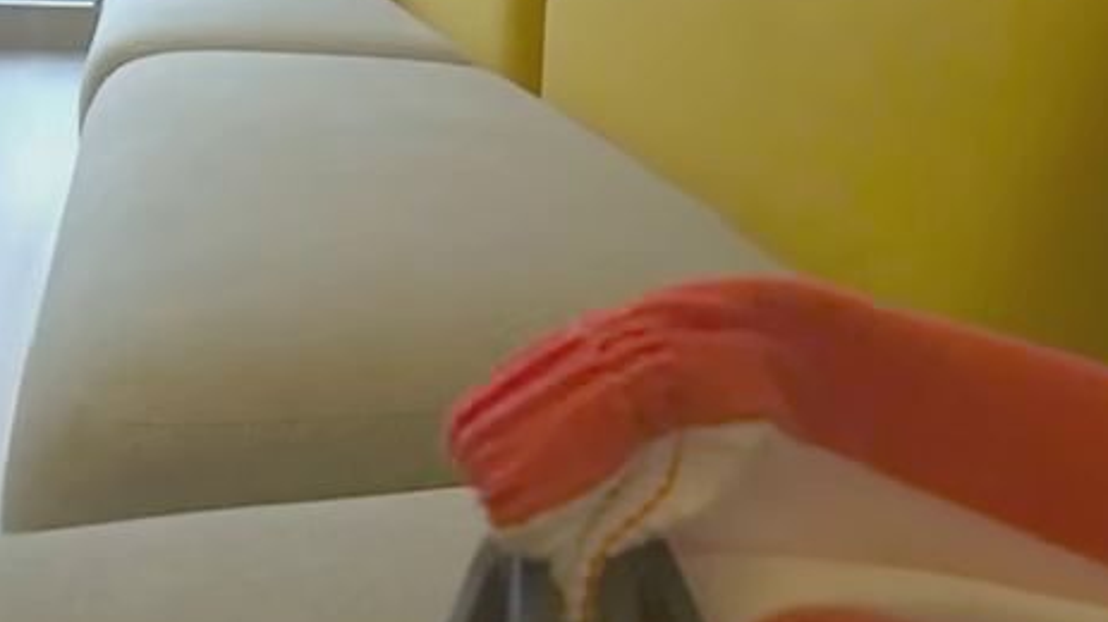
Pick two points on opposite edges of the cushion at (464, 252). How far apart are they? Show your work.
Physical size ~ 51.9 cm
Endpoints: (44, 298), (724, 224)
Size in the image = sqrt((724 - 44)**2 + (298 - 224)**2) = 684 px
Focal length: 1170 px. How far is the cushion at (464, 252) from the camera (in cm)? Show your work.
Depth = focal length * physical size / size in the image = 1170 * 51.9 / 684 = 88.8 cm
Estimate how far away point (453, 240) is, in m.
0.85
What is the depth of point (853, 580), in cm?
10.5
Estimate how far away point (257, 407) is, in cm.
63.8
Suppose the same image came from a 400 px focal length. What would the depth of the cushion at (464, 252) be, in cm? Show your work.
Depth = focal length * physical size / size in the image = 400 * 51.9 / 684 = 30.4 cm
